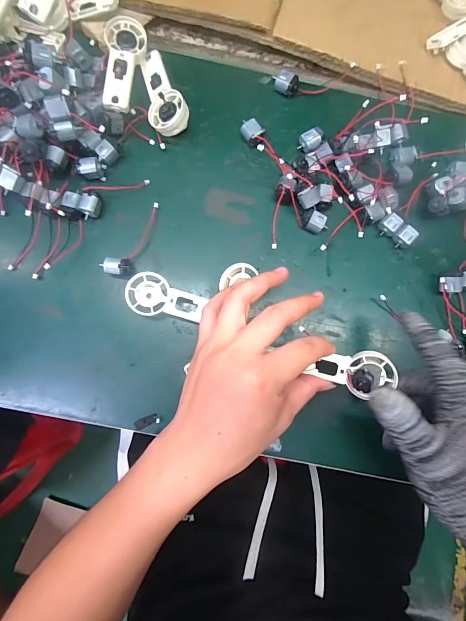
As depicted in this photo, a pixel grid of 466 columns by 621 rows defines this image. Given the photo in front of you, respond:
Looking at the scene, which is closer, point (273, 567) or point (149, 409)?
point (149, 409)

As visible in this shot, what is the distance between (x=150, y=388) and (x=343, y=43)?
0.410m

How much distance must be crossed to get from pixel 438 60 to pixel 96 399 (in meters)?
0.503

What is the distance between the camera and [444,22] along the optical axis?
34.9 centimetres

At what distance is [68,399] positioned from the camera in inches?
11.87

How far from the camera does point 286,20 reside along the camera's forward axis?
1.037ft

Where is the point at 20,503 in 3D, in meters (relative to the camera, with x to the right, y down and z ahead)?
(-0.561, 0.508, 0.821)

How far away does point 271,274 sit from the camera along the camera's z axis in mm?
265

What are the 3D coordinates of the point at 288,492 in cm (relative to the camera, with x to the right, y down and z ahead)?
(7.2, 23.8, 40.7)

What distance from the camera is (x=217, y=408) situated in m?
0.219

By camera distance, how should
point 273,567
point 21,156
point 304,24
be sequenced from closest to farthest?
point 21,156
point 304,24
point 273,567

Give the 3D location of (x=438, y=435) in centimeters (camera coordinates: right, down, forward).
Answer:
(14.3, 8.8, 21.8)

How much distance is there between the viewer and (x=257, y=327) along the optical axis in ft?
0.763

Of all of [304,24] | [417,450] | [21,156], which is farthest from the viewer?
[304,24]

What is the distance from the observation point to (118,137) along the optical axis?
326 mm

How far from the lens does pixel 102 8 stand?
1.028 ft

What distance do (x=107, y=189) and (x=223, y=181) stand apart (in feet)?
0.395

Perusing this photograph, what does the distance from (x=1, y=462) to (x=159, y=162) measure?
1.644 ft

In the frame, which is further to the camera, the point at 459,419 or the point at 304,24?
the point at 304,24

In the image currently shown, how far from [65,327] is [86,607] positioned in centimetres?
22.4

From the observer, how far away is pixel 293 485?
1.373 ft

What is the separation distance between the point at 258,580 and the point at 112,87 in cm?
53.3

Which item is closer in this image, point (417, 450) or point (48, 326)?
point (417, 450)
